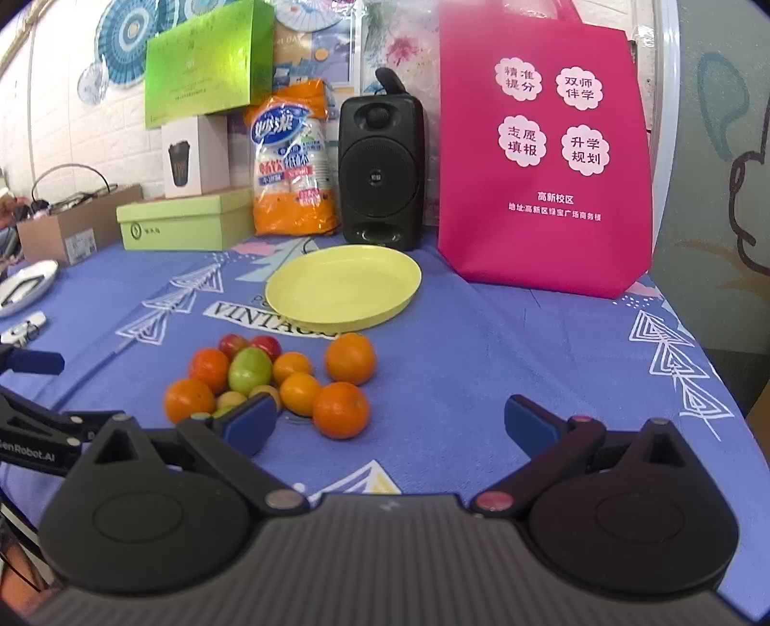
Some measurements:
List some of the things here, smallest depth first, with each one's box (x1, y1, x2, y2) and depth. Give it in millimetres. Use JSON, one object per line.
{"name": "orange fruit", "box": [312, 382, 370, 439], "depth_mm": 231}
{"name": "orange fruit", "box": [164, 378, 216, 424], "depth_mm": 234}
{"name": "orange fruit", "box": [279, 372, 321, 417], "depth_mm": 256}
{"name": "orange fruit", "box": [188, 348, 230, 394], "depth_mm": 274}
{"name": "green apple", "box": [228, 347, 272, 396], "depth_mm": 275}
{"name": "orange fruit", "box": [272, 352, 313, 387], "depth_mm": 283}
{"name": "orange fruit", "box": [324, 333, 377, 385], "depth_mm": 286}
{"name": "pink tote bag", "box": [438, 0, 652, 298], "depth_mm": 410}
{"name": "yellow plate", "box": [265, 245, 421, 333], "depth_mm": 435}
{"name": "light green box", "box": [145, 0, 274, 128], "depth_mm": 458}
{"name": "black speaker", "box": [339, 68, 425, 250], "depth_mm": 473}
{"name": "light green box", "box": [117, 188, 255, 251], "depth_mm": 524}
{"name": "orange plastic package", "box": [245, 79, 338, 235], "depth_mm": 559}

